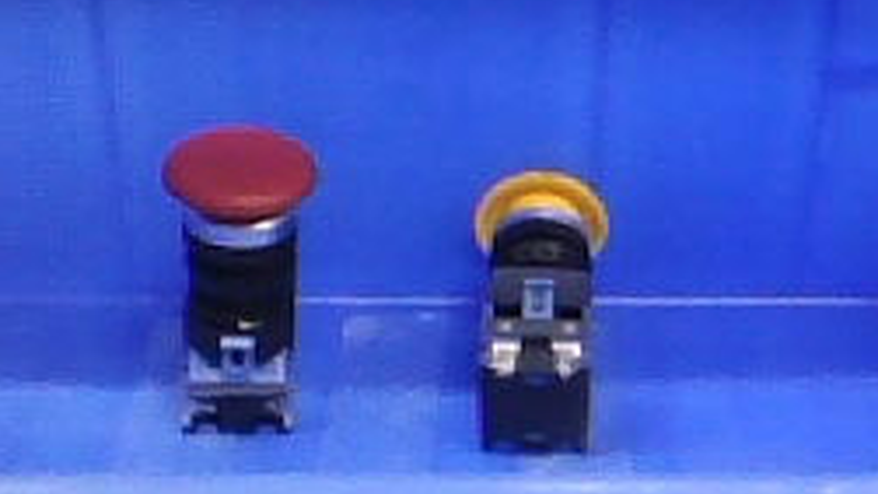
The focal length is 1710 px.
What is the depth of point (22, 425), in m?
0.447
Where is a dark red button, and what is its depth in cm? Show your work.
Pixel: (243, 176)
Opposite edges: (162, 175), (316, 175)
Size in pixels = 316 - 162 = 154 px
Physical size ≈ 3.7 cm
Distance = focal length · physical size / size in pixels = 1710 · 3.7 / 154 = 41.1 cm
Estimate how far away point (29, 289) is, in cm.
49.4
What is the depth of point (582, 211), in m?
0.480
